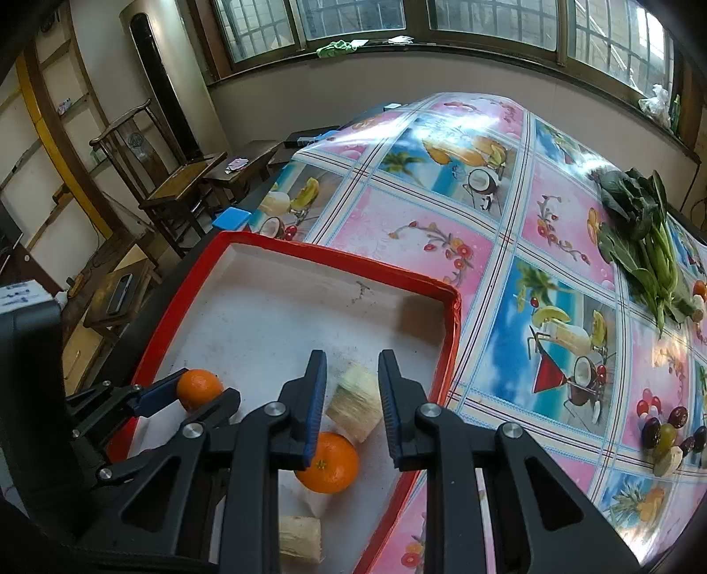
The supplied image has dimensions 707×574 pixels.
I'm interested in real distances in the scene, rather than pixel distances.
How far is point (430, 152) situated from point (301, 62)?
1.22 metres

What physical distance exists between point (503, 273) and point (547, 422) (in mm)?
118

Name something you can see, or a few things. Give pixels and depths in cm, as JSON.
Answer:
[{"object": "pale chunk", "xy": [356, 409], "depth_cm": 12.2}]

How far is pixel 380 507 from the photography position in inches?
4.56

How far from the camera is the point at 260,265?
21.2 cm

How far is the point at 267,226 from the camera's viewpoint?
0.23m

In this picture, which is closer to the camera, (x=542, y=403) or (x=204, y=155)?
(x=542, y=403)

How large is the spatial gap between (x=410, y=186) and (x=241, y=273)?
162 millimetres

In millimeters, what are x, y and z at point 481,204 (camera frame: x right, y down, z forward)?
(114, -75, 209)

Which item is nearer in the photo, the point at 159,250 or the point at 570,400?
the point at 570,400

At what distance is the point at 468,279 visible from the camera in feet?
0.63

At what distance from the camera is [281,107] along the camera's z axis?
1.17 meters

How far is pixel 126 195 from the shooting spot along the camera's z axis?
1.24m

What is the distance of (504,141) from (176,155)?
1.62 meters

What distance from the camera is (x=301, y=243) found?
184 mm

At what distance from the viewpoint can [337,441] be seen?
0.395ft

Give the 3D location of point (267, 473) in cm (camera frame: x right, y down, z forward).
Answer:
(-2.0, 4.5, 5.4)

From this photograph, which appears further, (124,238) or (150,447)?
(124,238)
